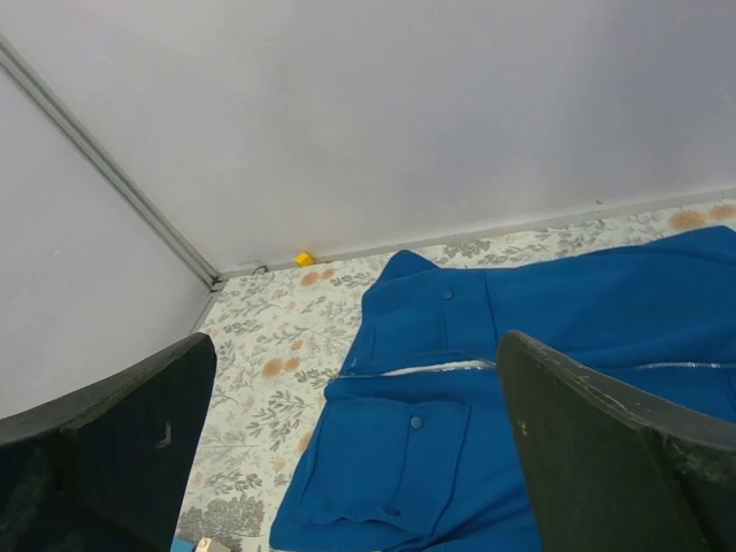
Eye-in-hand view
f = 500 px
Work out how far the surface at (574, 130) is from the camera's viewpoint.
The surface at (574, 130) appears at a camera distance of 670 millimetres.
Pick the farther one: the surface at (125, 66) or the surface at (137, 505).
Out of the surface at (125, 66) and the surface at (137, 505), the one further from the camera is the surface at (125, 66).
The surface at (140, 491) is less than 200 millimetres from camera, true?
yes
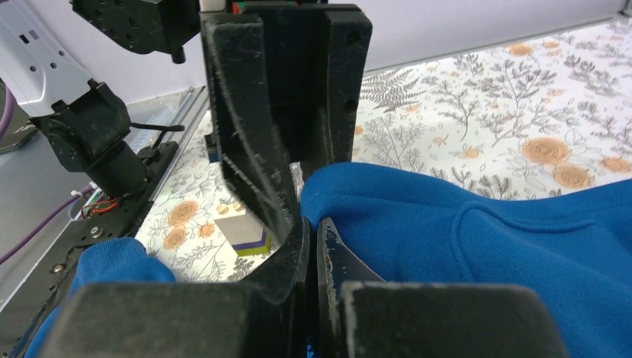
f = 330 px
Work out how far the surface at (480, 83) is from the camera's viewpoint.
The surface at (480, 83) appears at a camera distance of 440 millimetres.
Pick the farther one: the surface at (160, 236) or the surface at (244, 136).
Out of the surface at (160, 236) and the surface at (244, 136), the one further from the camera is the surface at (160, 236).
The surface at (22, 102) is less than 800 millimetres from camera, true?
yes
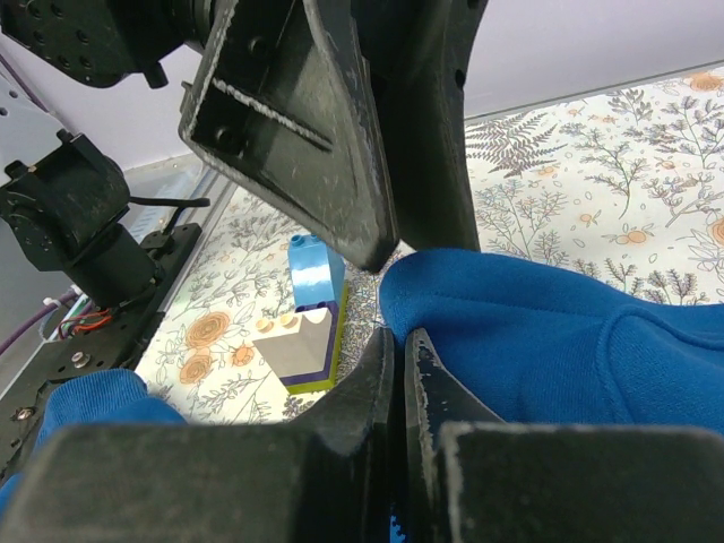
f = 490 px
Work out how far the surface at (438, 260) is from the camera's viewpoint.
The surface at (438, 260) appears at a camera distance of 148 millimetres.
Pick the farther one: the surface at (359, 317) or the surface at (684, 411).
Out of the surface at (359, 317) and the surface at (684, 411), the one further from the camera is the surface at (359, 317).
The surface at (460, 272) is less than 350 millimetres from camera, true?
yes
